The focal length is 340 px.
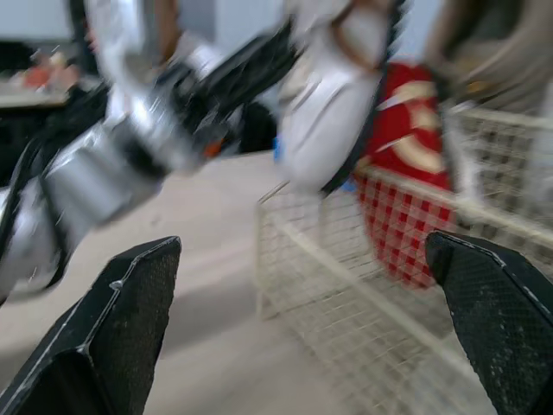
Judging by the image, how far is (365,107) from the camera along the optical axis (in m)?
0.152

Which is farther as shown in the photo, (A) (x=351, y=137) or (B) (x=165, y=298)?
(A) (x=351, y=137)

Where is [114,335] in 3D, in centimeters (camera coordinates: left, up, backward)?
(3.0, -2.4, -6.2)

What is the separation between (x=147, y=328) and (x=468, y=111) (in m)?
0.243

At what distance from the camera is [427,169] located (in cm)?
21.7

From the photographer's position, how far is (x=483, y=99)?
0.230m

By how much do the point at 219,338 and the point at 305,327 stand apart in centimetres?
7.4

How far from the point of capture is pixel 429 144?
0.215 metres

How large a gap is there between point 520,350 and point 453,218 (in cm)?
15.1

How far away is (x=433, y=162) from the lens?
0.216 m

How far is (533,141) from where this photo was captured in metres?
0.219

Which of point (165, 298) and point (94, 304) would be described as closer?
point (94, 304)

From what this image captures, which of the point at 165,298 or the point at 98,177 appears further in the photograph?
the point at 98,177

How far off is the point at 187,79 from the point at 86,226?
0.325ft

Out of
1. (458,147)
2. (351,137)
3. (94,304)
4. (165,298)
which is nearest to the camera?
(94,304)

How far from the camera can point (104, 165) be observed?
179mm

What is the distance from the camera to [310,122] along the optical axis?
0.521ft

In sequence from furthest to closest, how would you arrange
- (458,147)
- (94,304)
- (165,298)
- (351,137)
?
(458,147), (351,137), (165,298), (94,304)

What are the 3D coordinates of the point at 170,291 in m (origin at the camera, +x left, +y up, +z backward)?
(0.029, -0.022, -0.091)

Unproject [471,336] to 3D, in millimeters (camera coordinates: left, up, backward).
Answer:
(-47, -30, -79)

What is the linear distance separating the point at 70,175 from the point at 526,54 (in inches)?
10.82

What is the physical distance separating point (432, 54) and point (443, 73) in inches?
0.65

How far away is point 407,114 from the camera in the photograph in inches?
8.33
